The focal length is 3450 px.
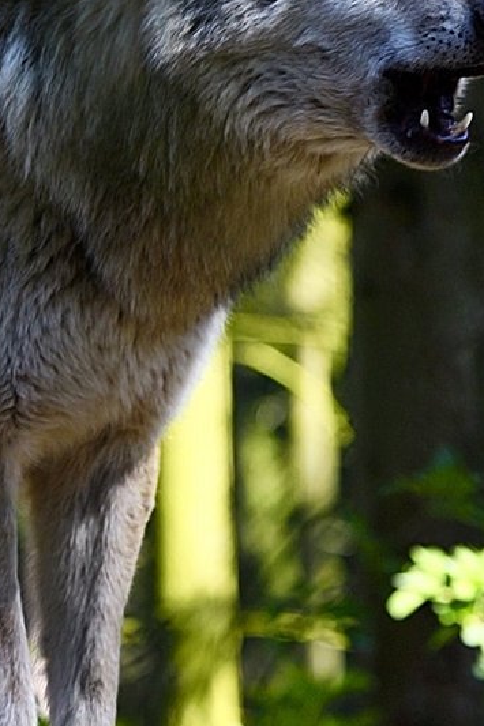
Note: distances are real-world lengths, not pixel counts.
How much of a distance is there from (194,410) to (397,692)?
1.40 meters

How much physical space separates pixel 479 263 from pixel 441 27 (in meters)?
6.70

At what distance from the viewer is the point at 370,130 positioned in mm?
7868

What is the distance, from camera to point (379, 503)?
556 inches

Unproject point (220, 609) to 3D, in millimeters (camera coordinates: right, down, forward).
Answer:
(-89, 1007, 14158)

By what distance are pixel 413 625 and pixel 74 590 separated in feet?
18.1

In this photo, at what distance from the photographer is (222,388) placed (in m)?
14.4

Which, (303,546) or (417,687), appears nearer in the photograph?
(417,687)

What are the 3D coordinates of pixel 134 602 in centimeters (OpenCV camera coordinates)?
(-64, 143, 2072)

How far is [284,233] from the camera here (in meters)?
8.64

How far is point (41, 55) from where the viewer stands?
808 centimetres

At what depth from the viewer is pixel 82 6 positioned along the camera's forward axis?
823 cm

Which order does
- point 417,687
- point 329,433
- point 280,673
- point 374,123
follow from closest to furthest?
point 374,123 < point 417,687 < point 280,673 < point 329,433

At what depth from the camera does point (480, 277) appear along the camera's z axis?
14.4 meters

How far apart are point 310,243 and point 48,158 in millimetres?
14073

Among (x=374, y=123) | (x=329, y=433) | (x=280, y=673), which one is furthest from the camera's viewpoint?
(x=329, y=433)

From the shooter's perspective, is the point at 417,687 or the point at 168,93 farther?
the point at 417,687

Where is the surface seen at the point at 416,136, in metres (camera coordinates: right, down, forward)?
(0.40, -0.51, 7.82)

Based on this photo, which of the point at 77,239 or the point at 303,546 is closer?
the point at 77,239

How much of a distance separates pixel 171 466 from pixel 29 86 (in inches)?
244

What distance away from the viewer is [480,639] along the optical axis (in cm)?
1044

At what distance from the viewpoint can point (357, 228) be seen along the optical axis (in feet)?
47.9

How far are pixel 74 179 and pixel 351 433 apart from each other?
817cm
